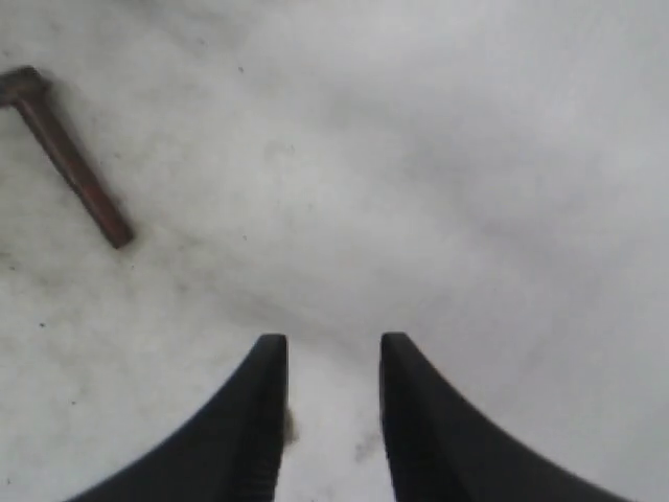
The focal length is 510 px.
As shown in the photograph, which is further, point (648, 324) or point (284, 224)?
point (648, 324)

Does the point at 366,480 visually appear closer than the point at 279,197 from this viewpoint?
No

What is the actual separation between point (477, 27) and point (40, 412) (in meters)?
0.251

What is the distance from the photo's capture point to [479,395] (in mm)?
258

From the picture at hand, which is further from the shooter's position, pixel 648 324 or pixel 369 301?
pixel 648 324

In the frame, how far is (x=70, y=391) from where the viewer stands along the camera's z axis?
0.217 metres

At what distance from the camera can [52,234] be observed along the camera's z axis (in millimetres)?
206

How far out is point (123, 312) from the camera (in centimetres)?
21.6

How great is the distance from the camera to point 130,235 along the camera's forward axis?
0.692 ft

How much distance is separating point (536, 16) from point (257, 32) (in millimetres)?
127

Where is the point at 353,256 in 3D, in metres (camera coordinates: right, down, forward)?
(0.009, 0.014, 0.234)

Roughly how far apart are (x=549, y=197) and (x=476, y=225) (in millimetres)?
40

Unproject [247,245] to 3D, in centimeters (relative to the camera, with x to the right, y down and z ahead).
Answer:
(-3.8, 0.8, 22.3)

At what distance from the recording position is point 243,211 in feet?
0.723

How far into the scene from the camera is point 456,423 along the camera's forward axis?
0.080 meters

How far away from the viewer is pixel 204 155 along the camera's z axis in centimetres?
21.4

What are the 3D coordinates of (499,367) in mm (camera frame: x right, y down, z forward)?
(82, 70, 258)

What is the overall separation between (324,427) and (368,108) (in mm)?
149

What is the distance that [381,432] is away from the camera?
0.249 meters

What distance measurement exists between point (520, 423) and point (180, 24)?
0.247 meters

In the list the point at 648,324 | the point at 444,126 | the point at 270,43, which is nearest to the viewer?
the point at 270,43

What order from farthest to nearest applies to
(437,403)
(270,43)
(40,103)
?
(270,43) → (40,103) → (437,403)

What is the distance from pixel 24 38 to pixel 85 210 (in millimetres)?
68
